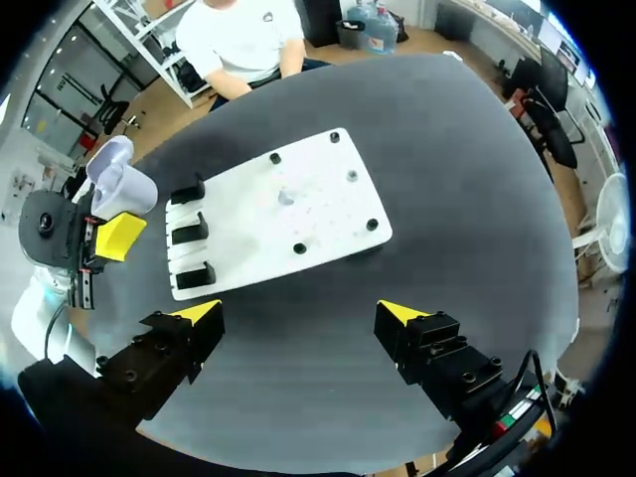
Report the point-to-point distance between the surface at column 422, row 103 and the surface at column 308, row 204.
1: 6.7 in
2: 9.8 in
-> 2
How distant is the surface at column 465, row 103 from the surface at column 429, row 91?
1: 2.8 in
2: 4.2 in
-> 1
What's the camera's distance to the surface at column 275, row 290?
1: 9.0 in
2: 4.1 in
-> 1
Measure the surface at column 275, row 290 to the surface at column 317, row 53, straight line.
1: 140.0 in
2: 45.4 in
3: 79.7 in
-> 3
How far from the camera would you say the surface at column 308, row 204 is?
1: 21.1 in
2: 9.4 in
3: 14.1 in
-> 2
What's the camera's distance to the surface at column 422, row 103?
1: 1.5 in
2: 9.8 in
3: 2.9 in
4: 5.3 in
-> 2
